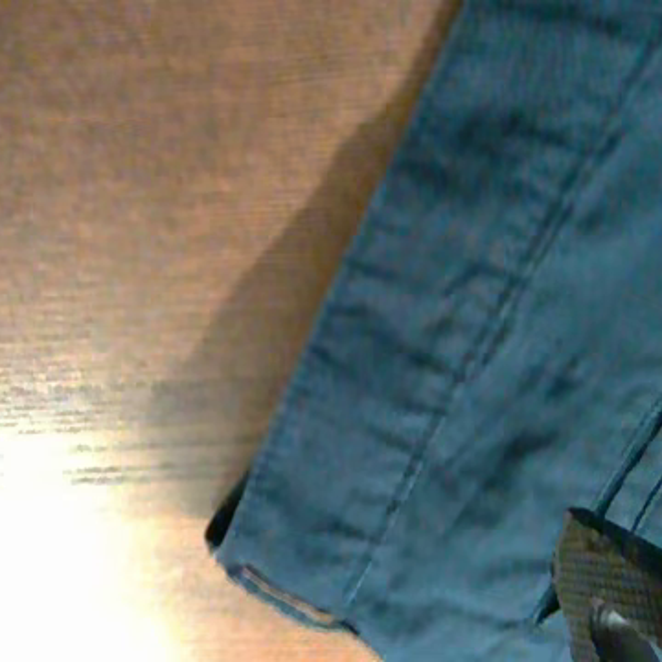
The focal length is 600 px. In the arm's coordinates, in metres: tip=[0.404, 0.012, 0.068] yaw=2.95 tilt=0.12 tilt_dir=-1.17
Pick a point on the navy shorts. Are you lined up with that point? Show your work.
Navy shorts: pixel (582, 350)
Going straight down, the gripper lands at: (285, 357)
Offset right in the picture ≈ 0.080 m
Offset up in the picture ≈ 0.005 m
Picture right, in the arm's axes = (cos(yaw), sin(yaw)) = (cos(2.95), sin(2.95)) = (-0.982, 0.190)
Picture up, in the arm's axes = (-sin(yaw), cos(yaw)) = (-0.190, -0.982)
Move = offset right × picture right + offset up × picture up = 0.080 × (-0.982, 0.190) + 0.005 × (-0.190, -0.982) = (-0.080, 0.010) m
Target = tip + move = (0.404, 0.012) + (-0.080, 0.010) = (0.324, 0.022) m
Distance to move = √((-0.080)² + 0.010²) = 0.081 m
Lined up (within 0.02 m)? 0.081 ≥ 0.02, so no
